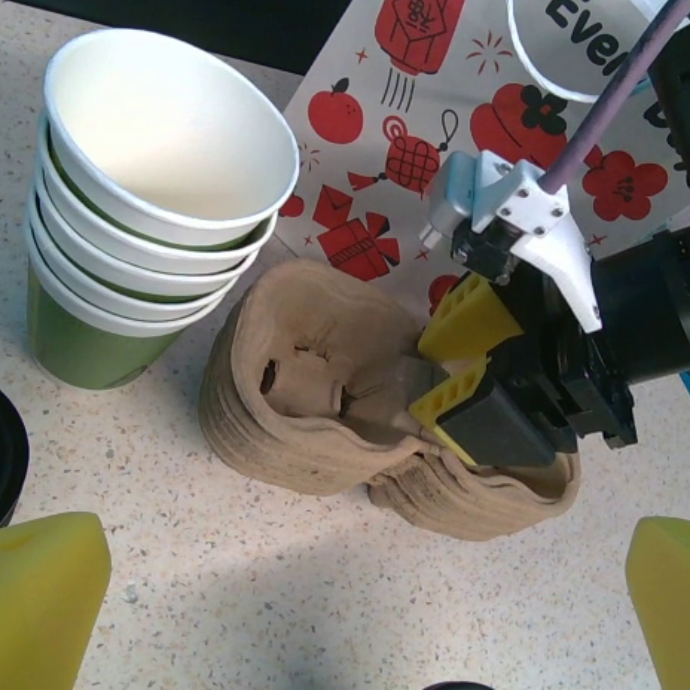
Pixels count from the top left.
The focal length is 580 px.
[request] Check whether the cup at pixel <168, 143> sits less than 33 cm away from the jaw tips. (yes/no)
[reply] yes
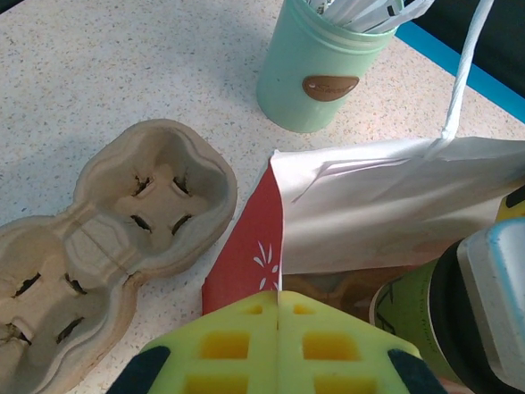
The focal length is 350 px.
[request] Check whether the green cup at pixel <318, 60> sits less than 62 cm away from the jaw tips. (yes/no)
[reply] yes
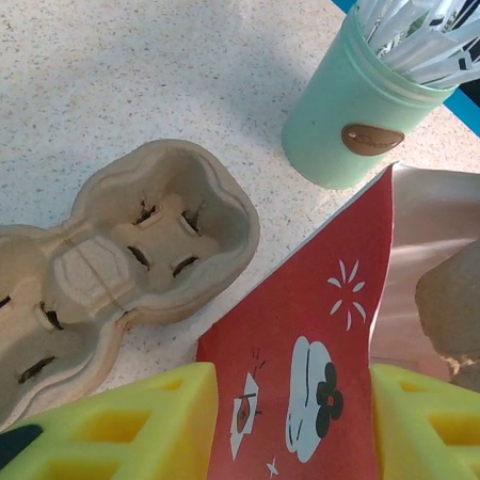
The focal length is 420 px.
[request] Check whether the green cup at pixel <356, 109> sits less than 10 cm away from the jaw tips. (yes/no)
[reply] no
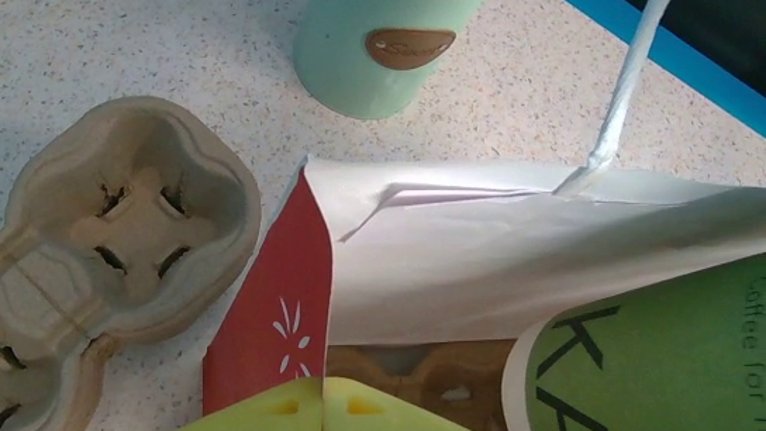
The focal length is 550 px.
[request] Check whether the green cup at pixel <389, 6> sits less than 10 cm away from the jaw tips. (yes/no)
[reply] no
